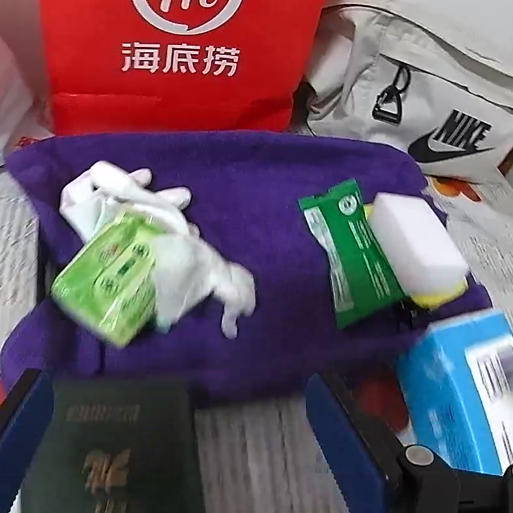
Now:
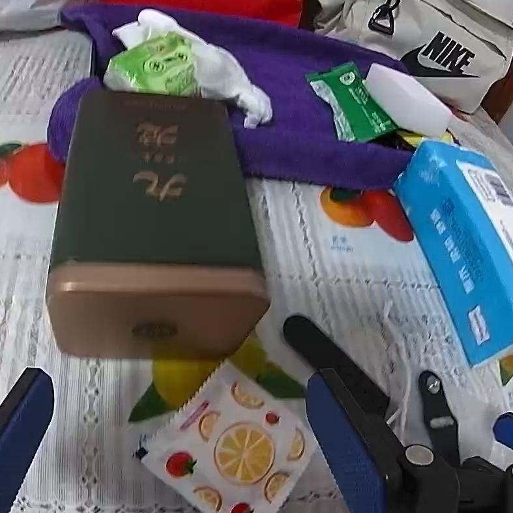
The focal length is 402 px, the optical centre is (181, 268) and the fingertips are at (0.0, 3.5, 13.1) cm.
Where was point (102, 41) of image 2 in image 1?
[48, 225]
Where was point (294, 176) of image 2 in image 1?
[280, 380]
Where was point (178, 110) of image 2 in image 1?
[129, 420]
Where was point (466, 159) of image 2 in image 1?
[477, 339]
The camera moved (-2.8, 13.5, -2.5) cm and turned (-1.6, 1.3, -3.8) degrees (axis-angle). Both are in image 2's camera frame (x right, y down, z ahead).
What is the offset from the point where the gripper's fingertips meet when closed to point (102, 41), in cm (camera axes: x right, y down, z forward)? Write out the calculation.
Match in image 1: (48, 225)
Lens distortion: too large to triangulate
Depth ≈ 27.3 cm
Right of the camera ≈ -6.1 cm
Down from the camera ≈ -17.8 cm
From the fingertips = (right, down, depth) − fingertips = (-6.1, -17.8, 27.3) − (0.0, 3.5, 13.1) = (-6.1, -21.3, 14.2) cm
Between the fingers? no
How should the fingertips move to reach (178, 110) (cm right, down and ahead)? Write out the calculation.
Match in image 1: (129, 420)
Lens distortion: small
Without the rotation = (129, 420) rotated by (1.6, -1.3, 3.8) degrees = (111, 404)
Shift in y = 404 − 110 = 294 px
Pixels from centre = 404 − 268 = 136 px
Depth = (focal length × move down − pixels from centre × move ahead) / shift = (402 × 13.5 − 136 × (-2.5)) / 294 = (5427 − (-340)) / 294 = 5767 / 294 = 19.6 cm
Right of the camera ≈ -0.2 cm
Down from the camera ≈ -8.2 cm
From the fingertips = (right, down, depth) − fingertips = (-0.2, -8.2, 19.6) − (0.0, 3.5, 13.1) = (-0.2, -11.7, 6.5) cm
Between the fingers? no
